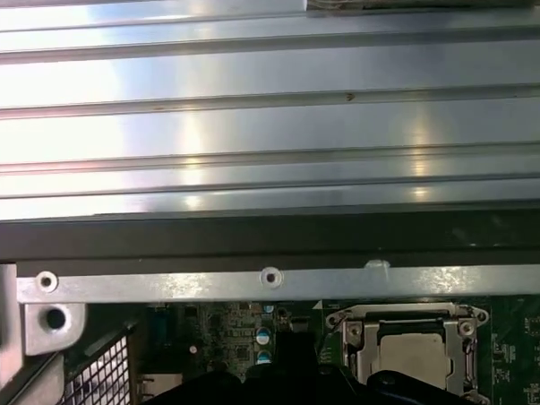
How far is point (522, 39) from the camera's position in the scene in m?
0.249

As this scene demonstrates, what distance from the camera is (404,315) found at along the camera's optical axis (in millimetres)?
221

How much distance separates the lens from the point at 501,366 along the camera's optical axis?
0.729ft

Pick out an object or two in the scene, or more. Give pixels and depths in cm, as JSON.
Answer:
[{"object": "cpu", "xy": [418, 352], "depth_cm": 21.6}]

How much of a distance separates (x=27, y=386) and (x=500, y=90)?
30.5 cm

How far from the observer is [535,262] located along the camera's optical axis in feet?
0.246

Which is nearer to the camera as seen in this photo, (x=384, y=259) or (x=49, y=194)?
(x=384, y=259)

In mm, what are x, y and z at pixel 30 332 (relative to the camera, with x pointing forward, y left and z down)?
(81, 55, 30)

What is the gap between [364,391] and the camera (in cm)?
10.4

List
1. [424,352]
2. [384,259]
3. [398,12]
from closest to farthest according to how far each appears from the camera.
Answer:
1. [384,259]
2. [424,352]
3. [398,12]

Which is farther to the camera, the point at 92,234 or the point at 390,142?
the point at 390,142

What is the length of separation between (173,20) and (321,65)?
111 mm

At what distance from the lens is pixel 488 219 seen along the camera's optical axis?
0.074 meters

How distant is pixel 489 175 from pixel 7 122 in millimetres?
345

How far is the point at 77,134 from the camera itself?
10.01 inches

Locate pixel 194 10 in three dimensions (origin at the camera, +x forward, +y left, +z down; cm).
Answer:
(25.3, 5.3, -13.7)

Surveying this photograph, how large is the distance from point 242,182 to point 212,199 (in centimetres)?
2.4

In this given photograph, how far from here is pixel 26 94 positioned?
0.253 meters
